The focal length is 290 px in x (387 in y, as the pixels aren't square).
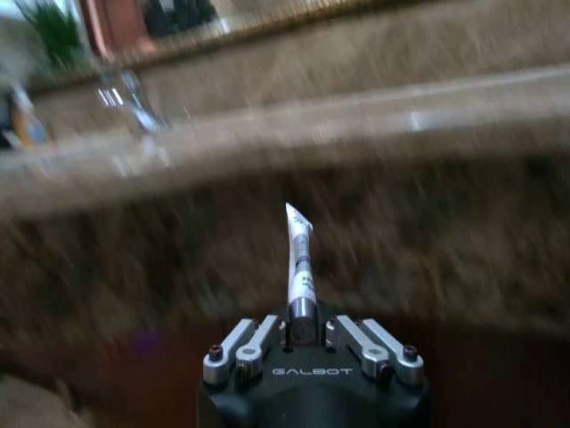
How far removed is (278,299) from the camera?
44.3 centimetres

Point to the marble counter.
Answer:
(294,135)

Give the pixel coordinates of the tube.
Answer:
(299, 259)
